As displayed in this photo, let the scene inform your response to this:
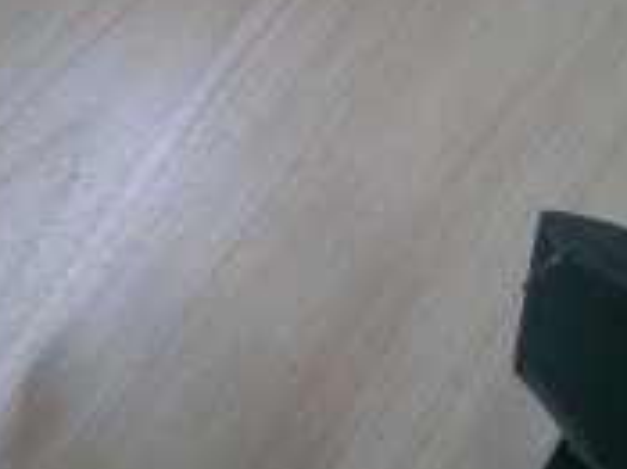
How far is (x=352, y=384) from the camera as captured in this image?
135mm

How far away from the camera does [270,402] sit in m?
0.131

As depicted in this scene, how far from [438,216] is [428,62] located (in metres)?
0.032

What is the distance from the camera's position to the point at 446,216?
149 mm

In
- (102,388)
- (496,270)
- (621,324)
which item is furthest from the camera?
(496,270)

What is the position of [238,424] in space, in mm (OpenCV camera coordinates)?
(-13, 32, 129)

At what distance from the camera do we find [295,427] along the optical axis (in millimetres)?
130

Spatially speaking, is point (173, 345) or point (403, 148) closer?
point (173, 345)

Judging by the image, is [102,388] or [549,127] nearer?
[102,388]

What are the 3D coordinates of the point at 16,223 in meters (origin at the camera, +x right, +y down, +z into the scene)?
(-0.053, -0.002, 0.132)

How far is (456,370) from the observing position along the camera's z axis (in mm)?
139

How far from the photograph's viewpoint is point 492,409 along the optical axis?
0.138 m

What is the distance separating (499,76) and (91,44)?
0.080 metres

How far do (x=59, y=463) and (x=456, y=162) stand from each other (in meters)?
0.090

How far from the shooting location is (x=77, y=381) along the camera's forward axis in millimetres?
125

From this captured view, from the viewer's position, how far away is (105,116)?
0.142 m

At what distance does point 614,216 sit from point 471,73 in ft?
0.125

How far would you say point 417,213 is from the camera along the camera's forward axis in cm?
14.8

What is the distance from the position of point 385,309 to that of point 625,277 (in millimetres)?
55

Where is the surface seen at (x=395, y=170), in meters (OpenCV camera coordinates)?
(0.015, -0.012, 0.150)

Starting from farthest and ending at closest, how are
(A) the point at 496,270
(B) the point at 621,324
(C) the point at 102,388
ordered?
(A) the point at 496,270 > (C) the point at 102,388 > (B) the point at 621,324

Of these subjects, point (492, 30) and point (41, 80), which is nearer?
point (41, 80)

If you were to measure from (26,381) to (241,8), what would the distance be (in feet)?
0.270
